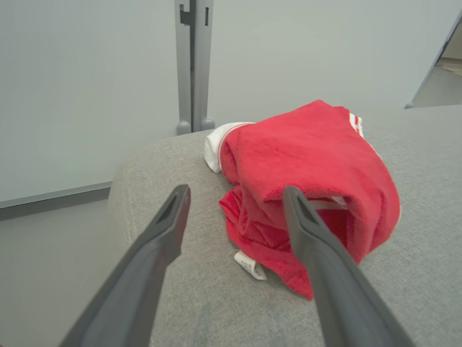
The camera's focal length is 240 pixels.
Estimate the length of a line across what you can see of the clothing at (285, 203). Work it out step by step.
True size ≈ 13.7 cm
Endpoints: (228, 234), (378, 156)
Apparent size = √((378 - 228)² + (234 - 156)²) = 169 px
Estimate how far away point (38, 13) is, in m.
0.396
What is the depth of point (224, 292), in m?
0.183
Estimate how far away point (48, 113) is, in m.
0.496
